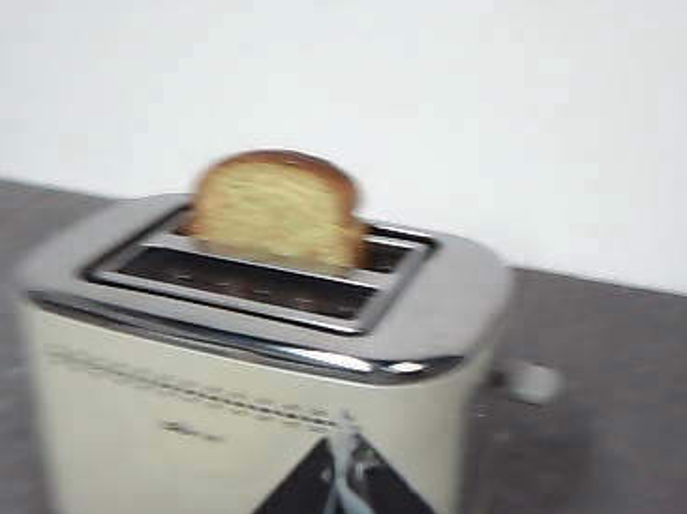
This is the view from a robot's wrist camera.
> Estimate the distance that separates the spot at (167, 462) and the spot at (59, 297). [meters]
approx. 0.099 m
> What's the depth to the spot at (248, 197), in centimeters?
approx. 45.1 cm
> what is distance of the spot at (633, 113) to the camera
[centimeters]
approx. 74.2 cm
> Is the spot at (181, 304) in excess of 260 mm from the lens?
yes
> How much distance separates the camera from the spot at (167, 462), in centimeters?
approx. 42.5 cm
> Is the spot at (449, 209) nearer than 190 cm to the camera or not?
yes
